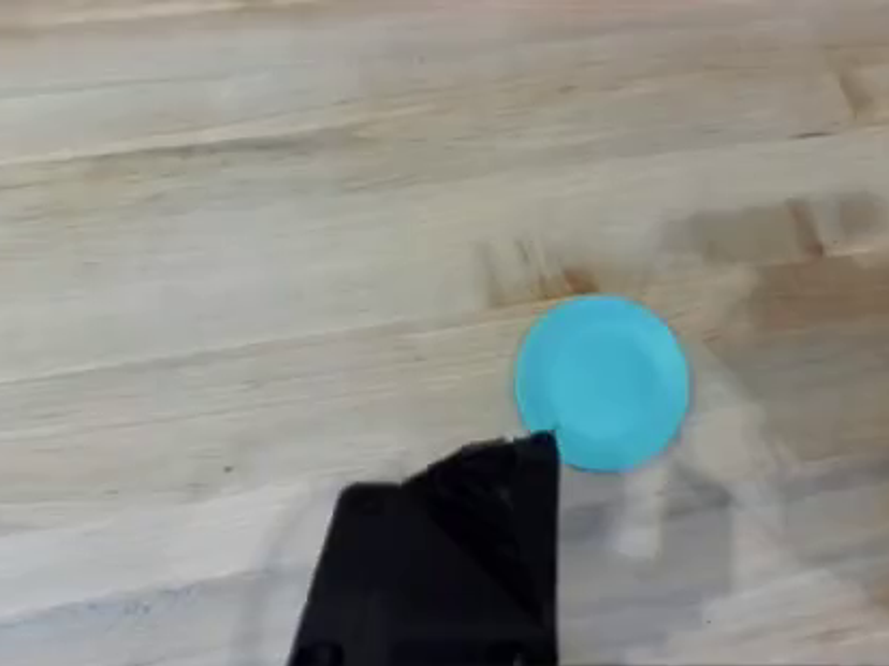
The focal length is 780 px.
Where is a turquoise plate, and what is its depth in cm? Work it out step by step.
Location: (604, 381)
Endpoints: (602, 295), (602, 471)
Apparent size = 471 - 295 = 176 px
Physical size ≈ 11.6 cm
Depth = focal length * physical size / apparent size = 780 * 11.6 / 176 = 51.4 cm
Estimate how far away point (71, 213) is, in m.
0.493
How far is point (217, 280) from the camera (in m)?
0.497
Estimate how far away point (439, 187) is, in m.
0.523
